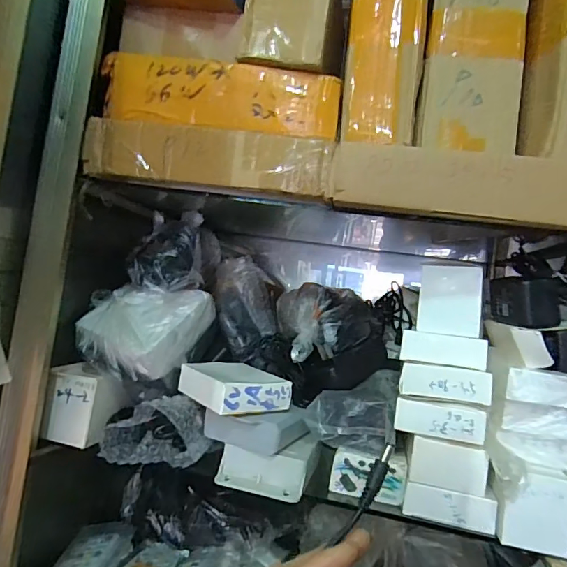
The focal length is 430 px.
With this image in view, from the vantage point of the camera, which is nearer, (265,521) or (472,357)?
(472,357)

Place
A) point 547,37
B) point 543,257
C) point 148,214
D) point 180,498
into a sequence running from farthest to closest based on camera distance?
point 180,498 → point 148,214 → point 543,257 → point 547,37

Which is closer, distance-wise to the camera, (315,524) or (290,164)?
(290,164)

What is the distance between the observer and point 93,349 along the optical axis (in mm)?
462

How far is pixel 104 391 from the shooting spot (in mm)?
460

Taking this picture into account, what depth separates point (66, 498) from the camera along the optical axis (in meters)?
0.532

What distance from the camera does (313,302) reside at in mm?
530

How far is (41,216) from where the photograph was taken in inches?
16.48

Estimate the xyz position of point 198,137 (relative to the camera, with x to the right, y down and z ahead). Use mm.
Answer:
(-78, -136, 401)

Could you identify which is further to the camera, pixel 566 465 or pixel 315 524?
pixel 315 524

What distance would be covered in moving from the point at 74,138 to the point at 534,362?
471 mm

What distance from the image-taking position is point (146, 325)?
0.471 m

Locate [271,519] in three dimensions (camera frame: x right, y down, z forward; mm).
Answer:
(-14, 308, 577)

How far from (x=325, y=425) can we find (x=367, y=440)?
45 millimetres

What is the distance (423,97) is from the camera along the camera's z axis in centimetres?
41.0

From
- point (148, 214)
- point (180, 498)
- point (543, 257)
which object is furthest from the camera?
point (180, 498)

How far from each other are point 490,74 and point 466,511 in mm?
403

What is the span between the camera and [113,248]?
538mm

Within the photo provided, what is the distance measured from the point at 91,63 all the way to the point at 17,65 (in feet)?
0.205

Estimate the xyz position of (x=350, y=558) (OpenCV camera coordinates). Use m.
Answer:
(0.035, 0.144, 0.229)

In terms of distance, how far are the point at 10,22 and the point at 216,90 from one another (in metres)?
0.180

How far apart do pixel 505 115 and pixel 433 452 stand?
0.319m

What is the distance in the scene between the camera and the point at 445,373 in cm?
39.1
